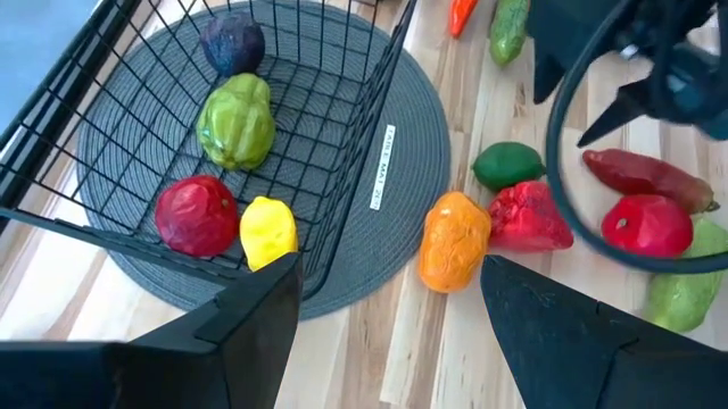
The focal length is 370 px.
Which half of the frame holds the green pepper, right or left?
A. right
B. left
B.
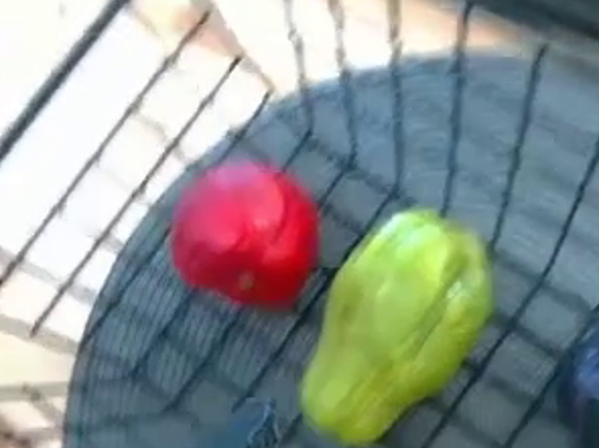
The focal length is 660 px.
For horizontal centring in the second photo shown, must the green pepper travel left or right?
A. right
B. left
B.
